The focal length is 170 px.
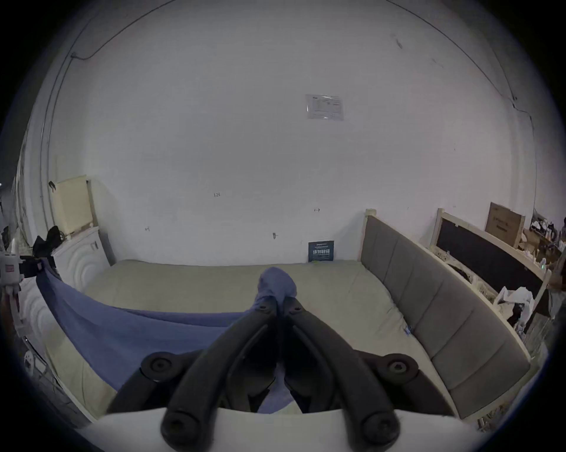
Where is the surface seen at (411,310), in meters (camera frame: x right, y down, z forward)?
(0.511, 0.332, 0.480)

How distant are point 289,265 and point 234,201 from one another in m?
0.532

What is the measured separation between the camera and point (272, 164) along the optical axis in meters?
0.908

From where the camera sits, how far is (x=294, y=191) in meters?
0.965

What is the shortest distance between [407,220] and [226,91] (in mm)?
1517

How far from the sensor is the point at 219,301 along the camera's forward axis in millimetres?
736

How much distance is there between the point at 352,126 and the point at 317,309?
3.334 feet

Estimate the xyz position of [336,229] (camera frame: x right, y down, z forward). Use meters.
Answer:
(0.347, 0.019, 1.053)

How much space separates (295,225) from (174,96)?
1185 millimetres

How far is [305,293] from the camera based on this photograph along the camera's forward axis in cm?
78.6

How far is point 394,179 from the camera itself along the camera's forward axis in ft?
3.116

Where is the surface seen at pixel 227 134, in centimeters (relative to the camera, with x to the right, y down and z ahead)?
(-31.9, -52.6, 83.7)

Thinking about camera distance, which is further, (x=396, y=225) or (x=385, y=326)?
(x=396, y=225)

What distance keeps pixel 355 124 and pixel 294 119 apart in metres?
0.375

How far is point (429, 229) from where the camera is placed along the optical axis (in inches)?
42.95

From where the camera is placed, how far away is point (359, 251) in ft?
3.581

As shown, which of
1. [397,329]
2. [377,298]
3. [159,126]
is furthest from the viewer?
[159,126]

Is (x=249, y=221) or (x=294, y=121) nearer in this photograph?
(x=294, y=121)

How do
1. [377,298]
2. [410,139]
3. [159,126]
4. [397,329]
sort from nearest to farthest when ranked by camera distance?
1. [397,329]
2. [377,298]
3. [159,126]
4. [410,139]

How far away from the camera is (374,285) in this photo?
739 mm

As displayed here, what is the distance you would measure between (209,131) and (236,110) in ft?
0.650

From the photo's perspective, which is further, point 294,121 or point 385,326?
point 294,121

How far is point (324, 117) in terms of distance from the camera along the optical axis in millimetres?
820
